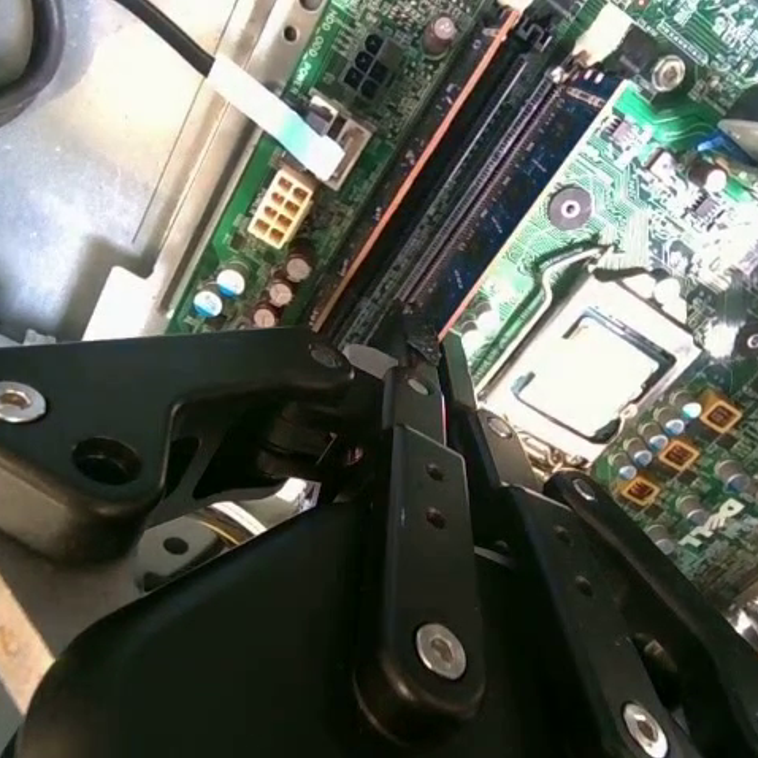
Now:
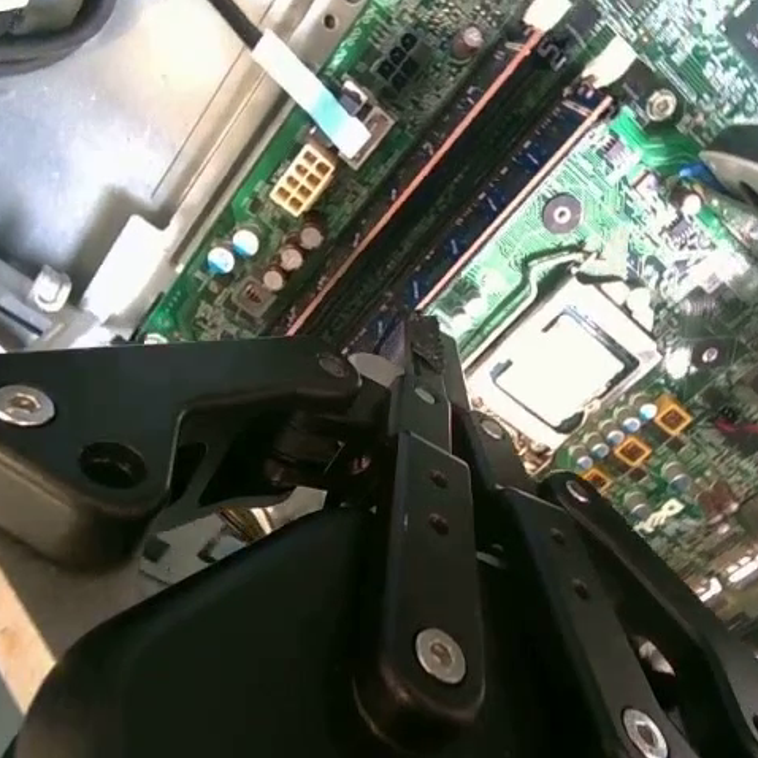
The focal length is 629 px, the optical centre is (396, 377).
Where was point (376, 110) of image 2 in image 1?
[350, 123]
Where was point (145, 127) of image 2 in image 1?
[115, 172]
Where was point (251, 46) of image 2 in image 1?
[205, 76]
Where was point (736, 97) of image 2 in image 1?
[755, 52]
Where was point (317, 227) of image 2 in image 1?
[303, 257]
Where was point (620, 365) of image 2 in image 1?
[655, 364]
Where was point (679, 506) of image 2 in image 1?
[739, 506]
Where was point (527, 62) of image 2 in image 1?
[506, 48]
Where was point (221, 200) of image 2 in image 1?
[202, 238]
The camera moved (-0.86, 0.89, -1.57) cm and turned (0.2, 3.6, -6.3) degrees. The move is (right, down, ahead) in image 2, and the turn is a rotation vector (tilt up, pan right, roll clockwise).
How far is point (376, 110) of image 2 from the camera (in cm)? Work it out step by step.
Same point in image 1: (350, 123)
Lens distortion: small
With the camera's turn undone = (350, 123) rotated by (-0.2, -3.6, 6.3) degrees = (338, 119)
Parallax in x = 338 - 376 = -38 px
Pixels from centre = 338 - 396 = -58 px
Depth = (focal length * move right - pixels from centre * move ahead) / parallax = (629 * (-0.86) - (-58) * (-1.57)) / (-38) = (-540.94 - 91.06) / (-38) = -632 / (-38) = 16.6 cm
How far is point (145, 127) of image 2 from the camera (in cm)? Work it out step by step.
Same point in image 1: (115, 172)
Lens distortion: small
With the camera's turn undone = (115, 172) rotated by (-0.2, -3.6, 6.3) degrees = (92, 136)
Parallax in x = 92 - 145 = -53 px
Pixels from centre = 92 - 396 = -304 px
Depth = (focal length * move right - pixels from centre * move ahead) / parallax = (629 * (-0.86) - (-304) * (-1.57)) / (-53) = (-540.94 - 477.28) / (-53) = -1018.22 / (-53) = 19.2 cm
